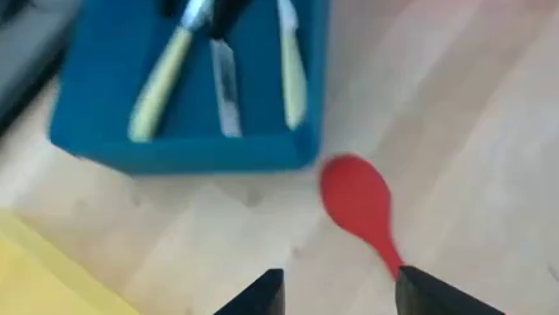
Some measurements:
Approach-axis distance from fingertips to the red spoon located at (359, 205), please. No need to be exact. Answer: 16 cm
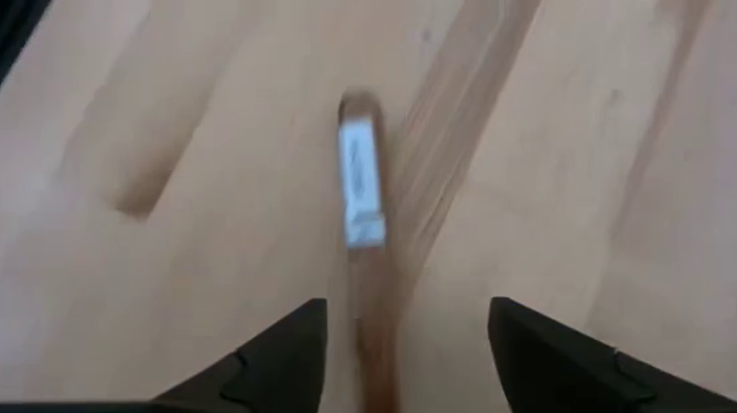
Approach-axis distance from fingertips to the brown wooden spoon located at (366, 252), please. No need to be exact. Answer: 5 cm
